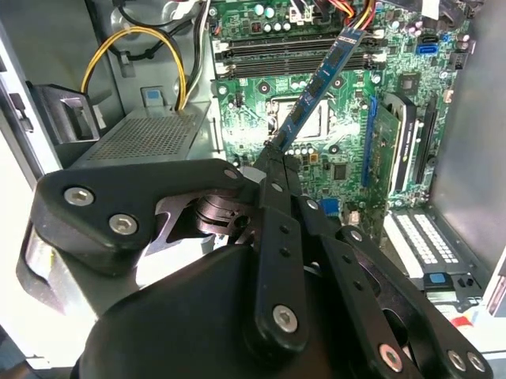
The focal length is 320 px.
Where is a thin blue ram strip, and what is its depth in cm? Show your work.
Location: (349, 39)
Opposite edges: (282, 138), (355, 30)
Apparent span = √((355 - 282)² + (138 - 30)²) = 130 px
Real span ≈ 6.7 cm
Distance = focal length × real span / apparent span = 320 × 6.7 / 130 = 16.5 cm
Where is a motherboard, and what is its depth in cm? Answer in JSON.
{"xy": [366, 148], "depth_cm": 34.7}
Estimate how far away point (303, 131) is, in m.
0.34
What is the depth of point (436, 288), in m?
0.28
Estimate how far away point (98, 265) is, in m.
0.07
